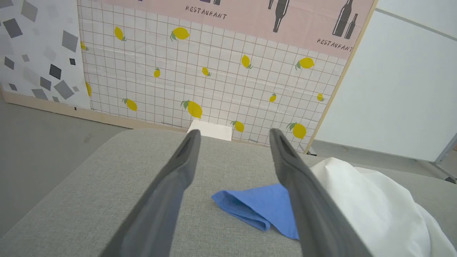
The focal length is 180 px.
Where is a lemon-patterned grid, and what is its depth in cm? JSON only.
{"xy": [232, 90], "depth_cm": 89.6}
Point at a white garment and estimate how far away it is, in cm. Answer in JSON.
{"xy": [397, 228], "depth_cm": 23.6}
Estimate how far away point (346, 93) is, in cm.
106.9
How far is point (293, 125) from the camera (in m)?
0.973
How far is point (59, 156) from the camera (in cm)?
76.6
